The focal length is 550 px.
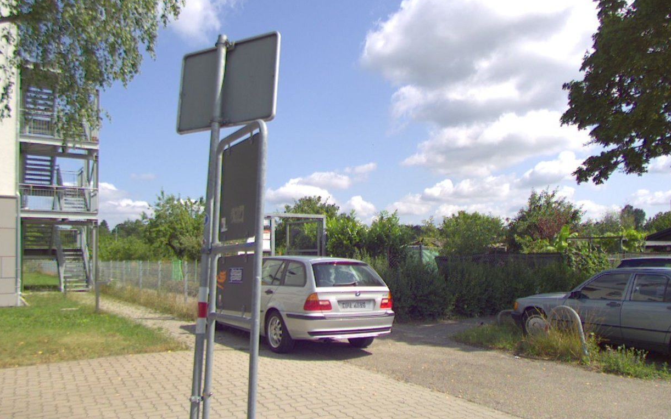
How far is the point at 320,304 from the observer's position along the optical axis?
7468 millimetres

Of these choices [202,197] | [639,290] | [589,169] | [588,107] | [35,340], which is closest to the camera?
[35,340]

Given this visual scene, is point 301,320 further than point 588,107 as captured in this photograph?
No

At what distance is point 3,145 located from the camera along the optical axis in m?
15.5

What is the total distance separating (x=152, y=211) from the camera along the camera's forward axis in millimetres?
34334

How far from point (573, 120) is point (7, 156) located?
15291 mm

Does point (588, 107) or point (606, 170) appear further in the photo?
point (606, 170)

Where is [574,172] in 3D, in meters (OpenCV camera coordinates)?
(6.41, -0.95, 14.89)

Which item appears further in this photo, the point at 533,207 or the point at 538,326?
the point at 533,207

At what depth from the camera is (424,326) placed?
36.2ft

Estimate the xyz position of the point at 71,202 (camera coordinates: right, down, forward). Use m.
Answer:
(-11.67, -0.32, 23.82)

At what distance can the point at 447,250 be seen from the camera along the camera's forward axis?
51.9 feet

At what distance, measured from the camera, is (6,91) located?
24.7ft

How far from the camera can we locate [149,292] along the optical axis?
15.7m

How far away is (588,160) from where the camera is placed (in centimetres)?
1574

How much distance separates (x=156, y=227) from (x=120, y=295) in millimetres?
15610

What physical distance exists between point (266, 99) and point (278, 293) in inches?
184

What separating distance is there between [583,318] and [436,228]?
8.37 m

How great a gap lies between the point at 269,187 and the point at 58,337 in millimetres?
7311

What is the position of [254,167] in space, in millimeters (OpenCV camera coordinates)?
(-482, -238, 3239)

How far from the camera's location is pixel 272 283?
8.29m

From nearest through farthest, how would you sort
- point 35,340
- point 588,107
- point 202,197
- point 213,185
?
point 213,185
point 35,340
point 588,107
point 202,197

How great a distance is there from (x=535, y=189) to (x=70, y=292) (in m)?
25.0
